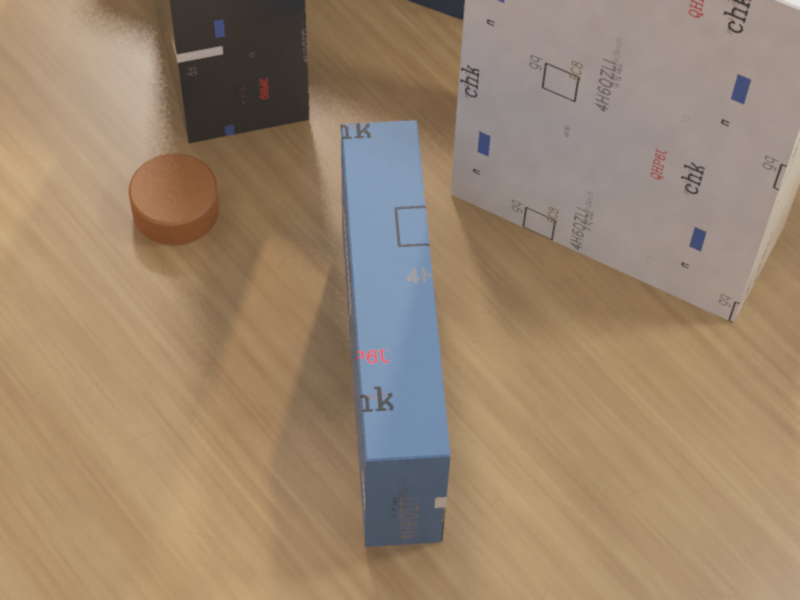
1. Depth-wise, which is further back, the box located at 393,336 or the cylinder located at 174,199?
cylinder
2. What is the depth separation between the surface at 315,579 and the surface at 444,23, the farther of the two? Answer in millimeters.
171
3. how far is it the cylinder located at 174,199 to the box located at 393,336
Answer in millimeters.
172
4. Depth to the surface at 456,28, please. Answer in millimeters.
984
